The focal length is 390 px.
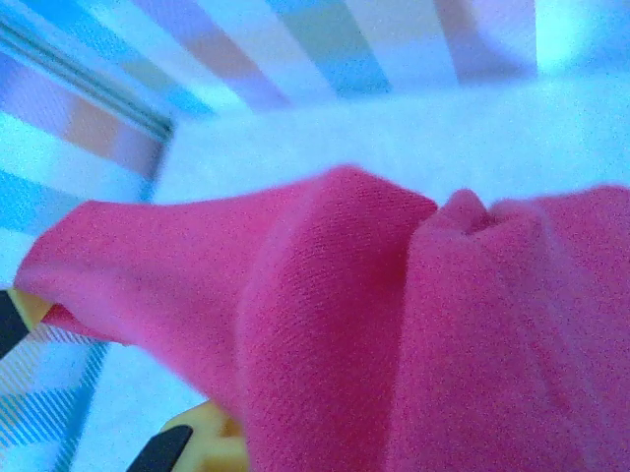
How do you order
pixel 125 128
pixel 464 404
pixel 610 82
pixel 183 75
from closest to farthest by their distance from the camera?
pixel 464 404 → pixel 610 82 → pixel 183 75 → pixel 125 128

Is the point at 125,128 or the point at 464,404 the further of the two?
the point at 125,128

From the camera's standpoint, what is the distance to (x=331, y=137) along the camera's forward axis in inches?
22.65

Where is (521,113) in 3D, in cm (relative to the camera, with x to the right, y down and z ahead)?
(24.4, -14.3, 44.3)

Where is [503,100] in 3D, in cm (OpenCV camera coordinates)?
(23.0, -16.3, 45.8)

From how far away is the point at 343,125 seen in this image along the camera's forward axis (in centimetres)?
57.0

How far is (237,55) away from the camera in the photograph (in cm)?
53.9

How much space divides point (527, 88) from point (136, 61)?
568mm

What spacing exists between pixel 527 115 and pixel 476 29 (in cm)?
11.4

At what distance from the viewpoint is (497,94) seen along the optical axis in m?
0.464

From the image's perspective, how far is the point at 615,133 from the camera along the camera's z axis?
39.0cm

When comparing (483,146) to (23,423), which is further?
(23,423)

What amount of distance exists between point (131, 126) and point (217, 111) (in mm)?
202

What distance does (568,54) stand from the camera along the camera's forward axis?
0.405 metres

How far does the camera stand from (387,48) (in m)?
0.459

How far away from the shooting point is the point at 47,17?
0.555 metres

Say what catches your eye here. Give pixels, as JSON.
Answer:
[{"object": "red cloth", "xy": [394, 325]}]

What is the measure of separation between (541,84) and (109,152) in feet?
2.387
